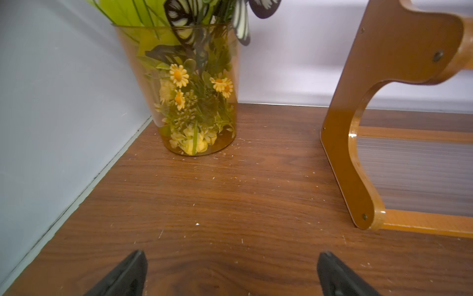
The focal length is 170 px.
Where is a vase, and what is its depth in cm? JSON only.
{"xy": [183, 61], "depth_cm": 19.8}
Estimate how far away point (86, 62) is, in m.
0.27
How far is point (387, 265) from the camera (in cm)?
17.0
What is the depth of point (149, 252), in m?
0.18
